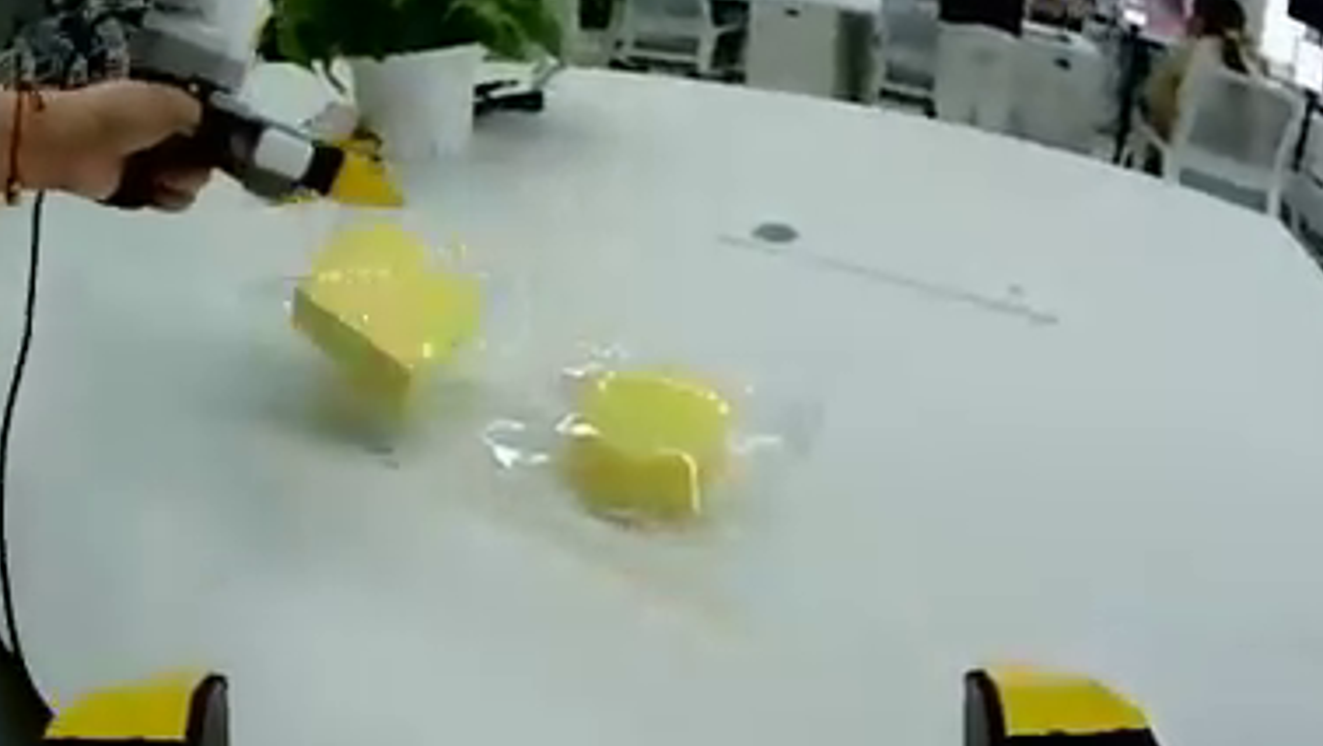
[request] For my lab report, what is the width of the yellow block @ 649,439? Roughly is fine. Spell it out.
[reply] Seven centimetres
